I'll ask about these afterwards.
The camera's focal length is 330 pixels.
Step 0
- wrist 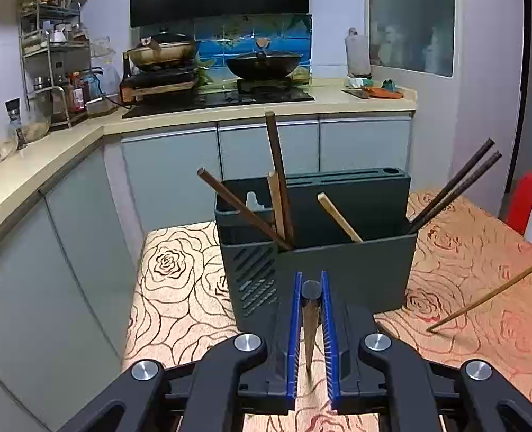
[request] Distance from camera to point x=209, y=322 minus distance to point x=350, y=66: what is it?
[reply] approx. -43.0 inches
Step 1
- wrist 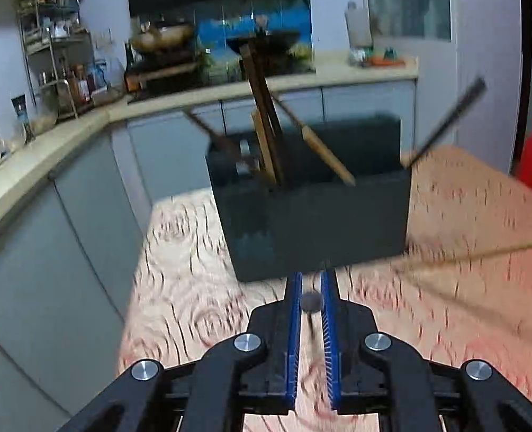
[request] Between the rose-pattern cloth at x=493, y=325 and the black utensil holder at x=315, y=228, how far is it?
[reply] approx. 8.5 inches
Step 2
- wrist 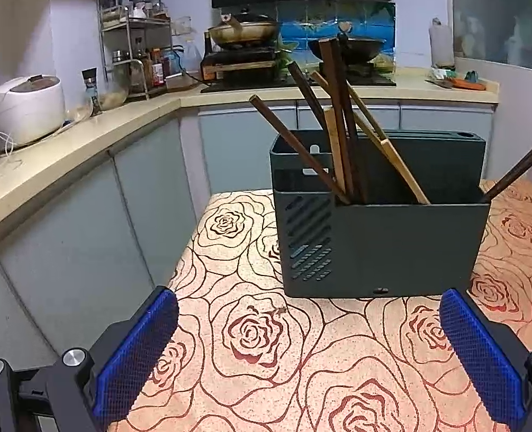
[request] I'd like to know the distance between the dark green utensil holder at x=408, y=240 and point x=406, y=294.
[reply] approx. 2.9 inches
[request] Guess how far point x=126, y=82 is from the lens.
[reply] approx. 48.0 inches
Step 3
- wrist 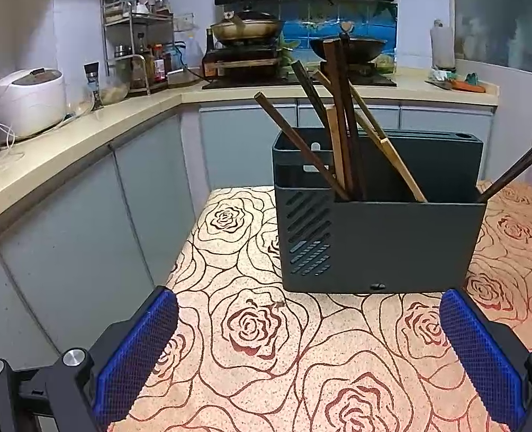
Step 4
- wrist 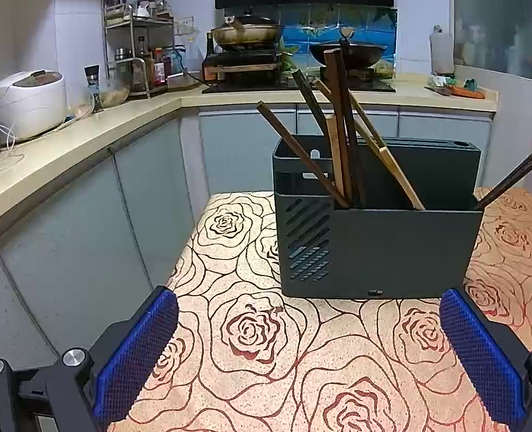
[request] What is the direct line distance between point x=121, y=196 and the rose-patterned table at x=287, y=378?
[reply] approx. 28.8 inches
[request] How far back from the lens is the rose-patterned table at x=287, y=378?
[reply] approx. 10.3 inches
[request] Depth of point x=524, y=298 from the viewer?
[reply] approx. 11.4 inches
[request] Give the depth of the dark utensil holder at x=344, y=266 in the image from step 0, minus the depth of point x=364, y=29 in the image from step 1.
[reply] -40.7 inches
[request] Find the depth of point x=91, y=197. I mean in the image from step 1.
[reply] approx. 36.7 inches
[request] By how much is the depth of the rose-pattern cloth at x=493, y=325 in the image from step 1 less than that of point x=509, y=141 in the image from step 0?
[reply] 26.5 inches
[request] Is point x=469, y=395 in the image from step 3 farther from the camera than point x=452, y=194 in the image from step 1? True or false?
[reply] false
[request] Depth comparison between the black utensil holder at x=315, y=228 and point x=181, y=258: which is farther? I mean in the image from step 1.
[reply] point x=181, y=258
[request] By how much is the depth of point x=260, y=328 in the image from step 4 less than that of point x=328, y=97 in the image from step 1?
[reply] 31.2 inches
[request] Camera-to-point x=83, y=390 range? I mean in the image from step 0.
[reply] approx. 27.4 inches
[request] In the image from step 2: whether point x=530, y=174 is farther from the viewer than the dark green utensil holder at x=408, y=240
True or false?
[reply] true
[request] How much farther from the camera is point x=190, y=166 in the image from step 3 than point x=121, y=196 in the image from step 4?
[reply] 17.1 inches
